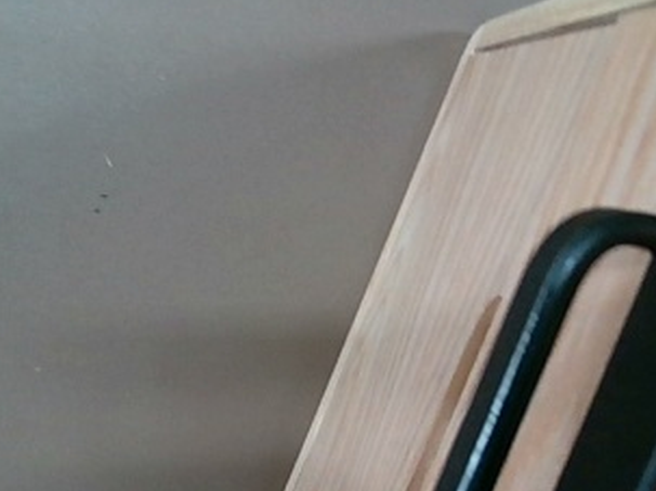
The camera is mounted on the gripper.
Compute the depth of the handle located at (x=486, y=483) in camera coordinates. Tell me briefly. About 15.0 centimeters from the camera.
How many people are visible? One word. Zero
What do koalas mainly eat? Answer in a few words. Eucalyptus leaves
how far apart the surface at (x=332, y=111) and the surface at (x=161, y=176)
Tell me briefly. Roughly 8.6 centimeters.
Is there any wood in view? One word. Yes
distance from the surface at (x=113, y=72) to the handle located at (x=486, y=483)? Tell me briefly. approx 29.0 centimeters
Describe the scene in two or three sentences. A light wooden panel or box with a slanted edge fills the right side of the view, next to a plain grey-brown surface. A glossy black curved bar sits in front of the wood at the lower right. A few tiny specks are visible on the plain surface at the left.
